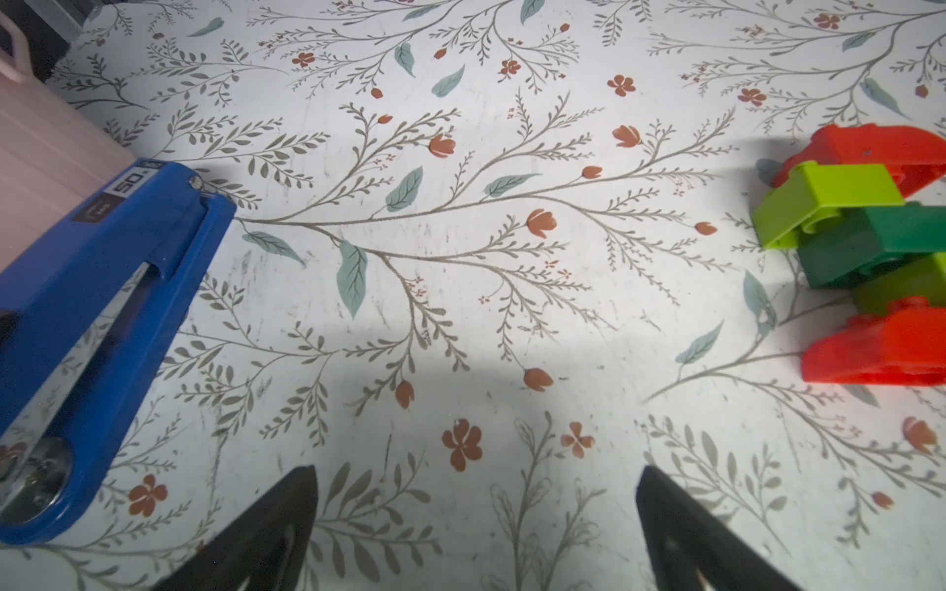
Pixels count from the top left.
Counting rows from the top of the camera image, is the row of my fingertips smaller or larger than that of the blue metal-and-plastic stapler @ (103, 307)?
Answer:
larger
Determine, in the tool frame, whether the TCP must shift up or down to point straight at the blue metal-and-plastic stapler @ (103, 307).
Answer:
up
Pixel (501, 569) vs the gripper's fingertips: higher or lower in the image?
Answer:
lower
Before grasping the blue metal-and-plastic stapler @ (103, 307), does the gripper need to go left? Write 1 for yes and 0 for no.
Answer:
1
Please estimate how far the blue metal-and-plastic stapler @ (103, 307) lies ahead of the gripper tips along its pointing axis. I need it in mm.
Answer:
54 mm
